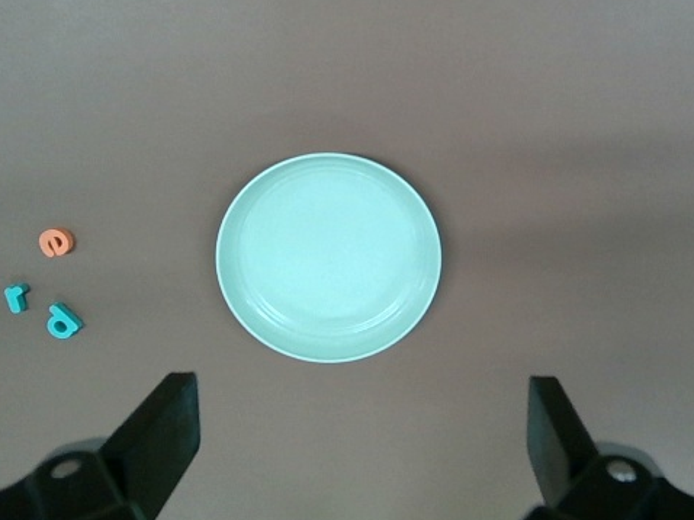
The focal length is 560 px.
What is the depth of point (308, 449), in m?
0.570
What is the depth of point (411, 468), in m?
0.581
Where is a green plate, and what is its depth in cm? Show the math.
Position in the image: (330, 259)
Edge pixels: (215, 257), (442, 257)
Span in pixels = 442 - 215 = 227 px
Real span ≈ 20.0 cm
Distance from the camera = focal length · real span / span in pixels = 560 · 20.0 / 227 = 49.3 cm
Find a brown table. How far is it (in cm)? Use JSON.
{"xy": [591, 23], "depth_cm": 48.4}
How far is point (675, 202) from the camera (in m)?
0.527
